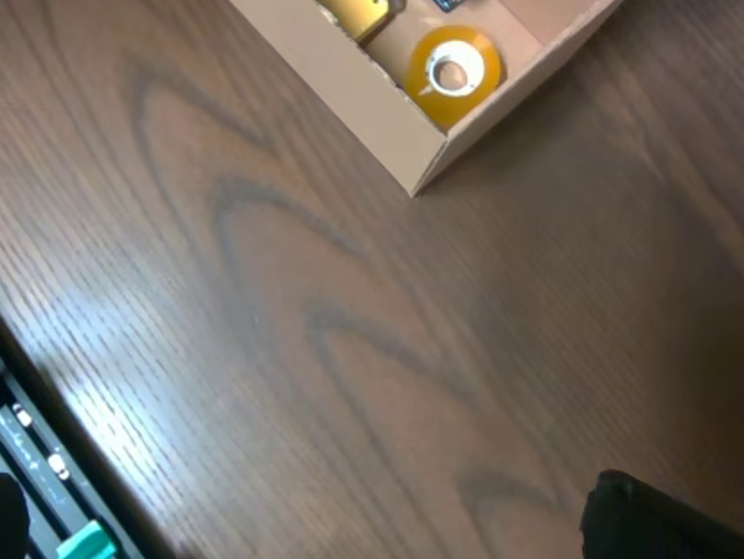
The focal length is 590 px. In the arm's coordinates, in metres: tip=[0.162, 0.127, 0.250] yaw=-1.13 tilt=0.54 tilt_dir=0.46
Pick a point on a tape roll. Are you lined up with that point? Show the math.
Tape roll: at (455, 58)
Spot straight below the gripper: (303, 409)
Offset right in the image: about 0.093 m
Offset up in the image: about 0.215 m
Image right, in the arm's axes = (cos(yaw), sin(yaw)) = (cos(-1.13), sin(-1.13)) = (0.427, -0.904)
Image up, in the arm's axes = (-sin(yaw), cos(yaw)) = (0.904, 0.427)
Move = offset right * image right + offset up * image up = 0.093 * (0.427, -0.904) + 0.215 * (0.904, 0.427) = (0.234, 0.008) m
New position = tip + move = (0.162, 0.127) + (0.234, 0.008) = (0.396, 0.135) m
Length of the move = sqrt(0.234^2 + 0.008^2) = 0.234 m
Lined up (within 0.02 m)? 0.234 >= 0.02, so no
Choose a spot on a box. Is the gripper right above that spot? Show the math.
Box: at (540, 18)
Spot straight below the gripper: (303, 409)
Offset right in the image: about 0.150 m
Offset up in the image: about 0.247 m
Image right, in the arm's axes = (cos(yaw), sin(yaw)) = (cos(-1.13), sin(-1.13)) = (0.427, -0.904)
Image up, in the arm's axes = (-sin(yaw), cos(yaw)) = (0.904, 0.427)
Move = offset right * image right + offset up * image up = 0.150 * (0.427, -0.904) + 0.247 * (0.904, 0.427) = (0.287, -0.030) m
New position = tip + move = (0.162, 0.127) + (0.287, -0.030) = (0.449, 0.097) m
Length of the move = sqrt(0.287^2 + (-0.030)^2) = 0.289 m
Lined up (within 0.02 m)? 0.289 >= 0.02, so no
